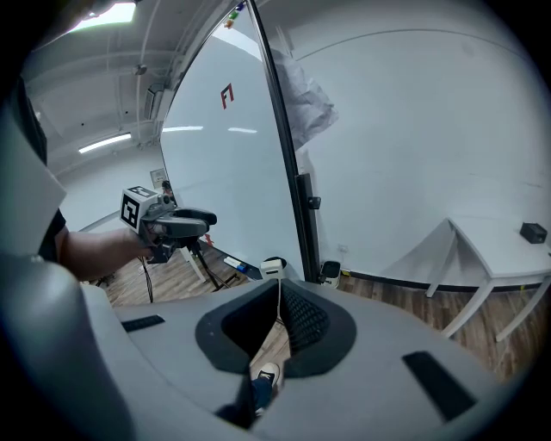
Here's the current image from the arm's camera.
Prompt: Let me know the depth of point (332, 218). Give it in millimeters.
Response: 1159 mm

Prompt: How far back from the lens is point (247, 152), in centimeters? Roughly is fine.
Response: 29 cm

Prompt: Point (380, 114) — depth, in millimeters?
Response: 602 mm

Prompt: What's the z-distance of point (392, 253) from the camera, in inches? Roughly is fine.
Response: 36 in

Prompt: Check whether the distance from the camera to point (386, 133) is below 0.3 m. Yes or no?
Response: no

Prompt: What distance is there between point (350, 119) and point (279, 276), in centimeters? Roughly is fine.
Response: 110 cm

